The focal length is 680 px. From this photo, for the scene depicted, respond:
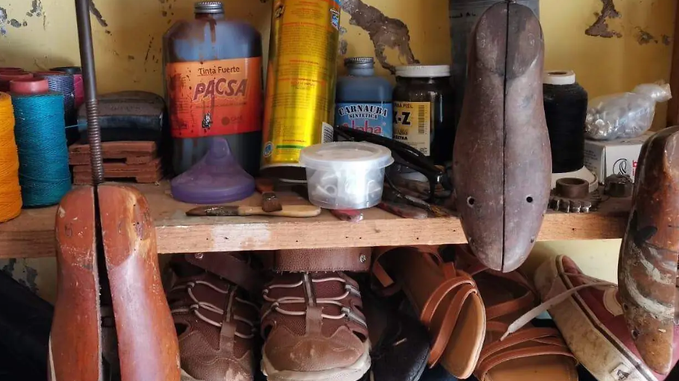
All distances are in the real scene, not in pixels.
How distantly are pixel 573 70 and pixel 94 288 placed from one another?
70 cm

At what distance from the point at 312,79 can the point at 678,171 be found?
1.23 feet

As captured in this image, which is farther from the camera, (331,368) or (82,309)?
(331,368)

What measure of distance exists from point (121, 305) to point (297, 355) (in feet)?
0.73

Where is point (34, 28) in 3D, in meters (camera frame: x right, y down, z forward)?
(-0.40, -0.21, 0.88)

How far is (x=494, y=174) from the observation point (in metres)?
0.56

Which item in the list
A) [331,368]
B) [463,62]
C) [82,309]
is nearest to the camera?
[82,309]

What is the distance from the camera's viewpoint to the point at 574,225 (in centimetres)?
65

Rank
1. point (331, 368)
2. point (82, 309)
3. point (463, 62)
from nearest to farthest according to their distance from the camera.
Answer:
point (82, 309) < point (331, 368) < point (463, 62)

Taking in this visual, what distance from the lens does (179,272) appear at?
89 centimetres

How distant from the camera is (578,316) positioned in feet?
2.61

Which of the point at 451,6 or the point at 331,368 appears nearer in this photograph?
the point at 331,368

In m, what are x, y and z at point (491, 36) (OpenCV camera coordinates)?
(0.12, -0.12, 0.53)

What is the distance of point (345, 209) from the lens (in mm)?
657

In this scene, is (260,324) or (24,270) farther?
(24,270)

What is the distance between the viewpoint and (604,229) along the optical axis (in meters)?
0.65

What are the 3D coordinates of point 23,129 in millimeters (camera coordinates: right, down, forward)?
(-311, -60, 665)

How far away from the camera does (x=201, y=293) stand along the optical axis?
802mm

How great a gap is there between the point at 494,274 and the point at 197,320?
15.6 inches

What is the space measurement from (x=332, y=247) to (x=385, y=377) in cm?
17

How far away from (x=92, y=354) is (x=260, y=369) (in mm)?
259

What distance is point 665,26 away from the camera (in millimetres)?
940

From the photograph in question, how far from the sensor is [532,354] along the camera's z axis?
30.4 inches
